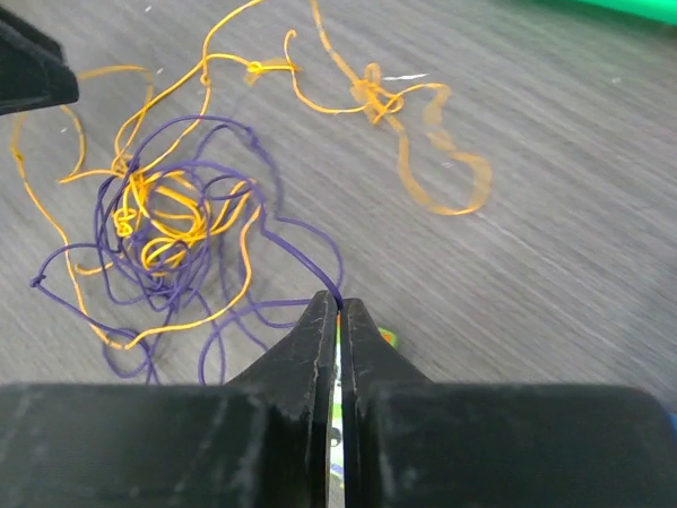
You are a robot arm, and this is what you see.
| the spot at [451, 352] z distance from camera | 23.1 cm |
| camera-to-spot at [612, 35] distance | 26.3 cm |
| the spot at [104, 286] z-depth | 27.8 cm |
